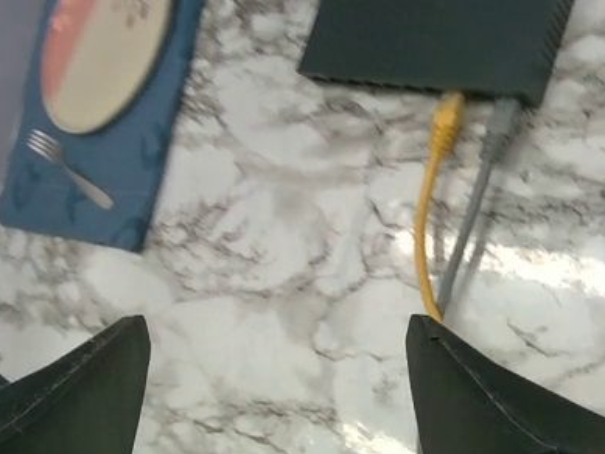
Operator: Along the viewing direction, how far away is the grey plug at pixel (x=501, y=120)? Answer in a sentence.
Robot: The camera sees the grey plug at pixel (x=501, y=120) at a depth of 31.9 cm.
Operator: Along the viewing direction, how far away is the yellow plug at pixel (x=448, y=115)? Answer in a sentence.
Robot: The camera sees the yellow plug at pixel (x=448, y=115) at a depth of 33.7 cm.
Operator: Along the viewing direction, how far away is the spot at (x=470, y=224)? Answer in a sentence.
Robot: The camera sees the spot at (x=470, y=224) at a depth of 32.2 cm.
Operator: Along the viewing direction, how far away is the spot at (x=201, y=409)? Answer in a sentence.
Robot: The camera sees the spot at (x=201, y=409) at a depth of 43.4 cm.
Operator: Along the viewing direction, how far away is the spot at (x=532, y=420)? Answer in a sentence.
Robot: The camera sees the spot at (x=532, y=420) at a depth of 8.3 cm.
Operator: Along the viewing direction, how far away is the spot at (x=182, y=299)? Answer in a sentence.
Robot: The camera sees the spot at (x=182, y=299) at a depth of 47.0 cm.
